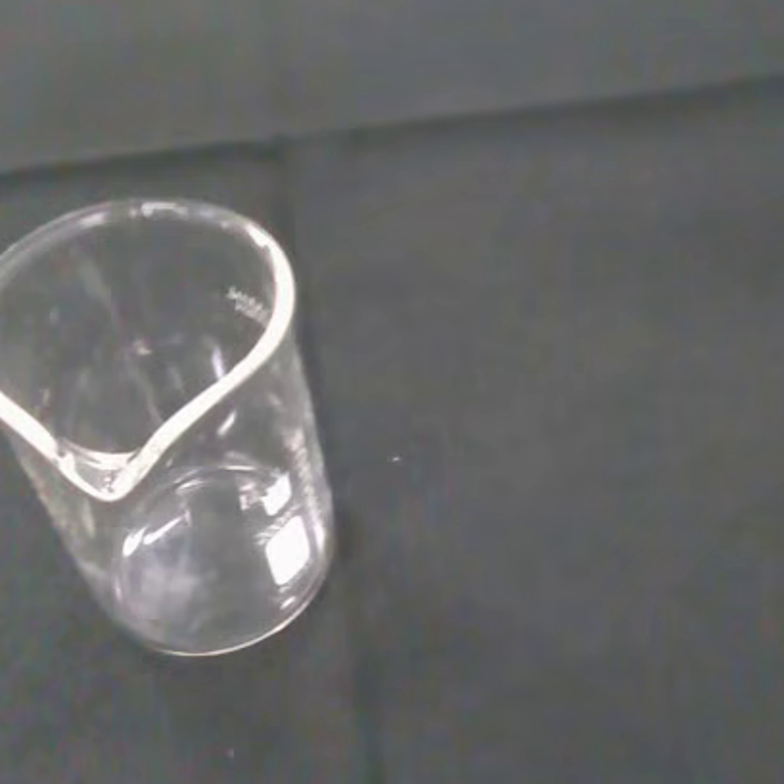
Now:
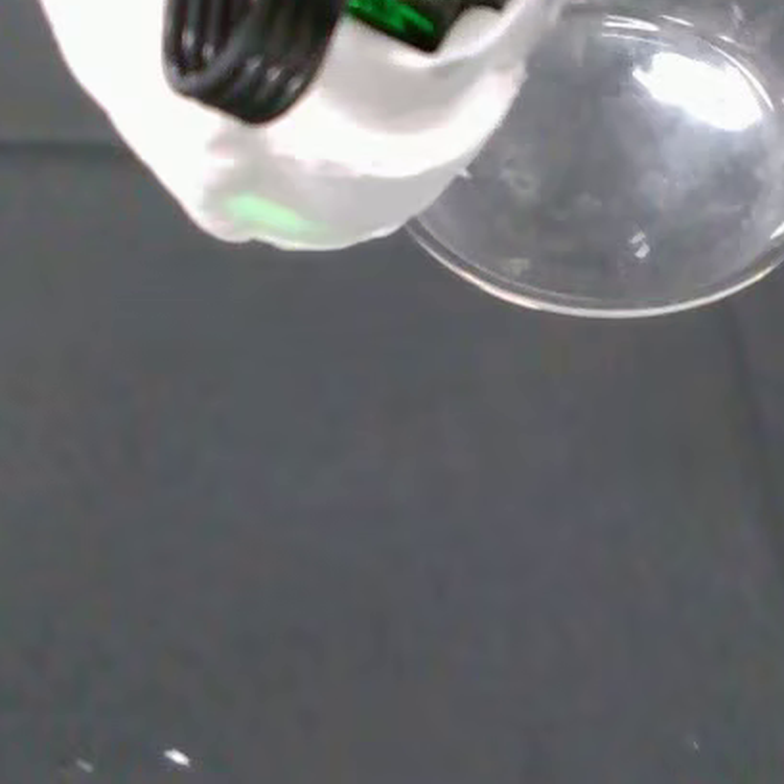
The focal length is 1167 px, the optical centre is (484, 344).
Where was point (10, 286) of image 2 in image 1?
out of view
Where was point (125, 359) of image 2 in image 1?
out of view
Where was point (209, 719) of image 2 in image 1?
out of view
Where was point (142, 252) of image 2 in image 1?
out of view
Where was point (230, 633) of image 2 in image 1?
out of view
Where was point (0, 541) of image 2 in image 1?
out of view
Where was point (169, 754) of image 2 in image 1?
out of view
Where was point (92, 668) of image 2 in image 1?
out of view
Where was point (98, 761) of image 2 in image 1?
out of view
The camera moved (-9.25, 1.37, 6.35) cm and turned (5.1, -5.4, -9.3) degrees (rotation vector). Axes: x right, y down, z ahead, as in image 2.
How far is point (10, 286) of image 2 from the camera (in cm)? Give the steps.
In image 1: out of view, so can't triangulate
Estimated depth ≈ 32.6 cm
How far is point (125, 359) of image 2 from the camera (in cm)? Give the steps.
In image 1: out of view, so can't triangulate
Estimated depth ≈ 30.9 cm
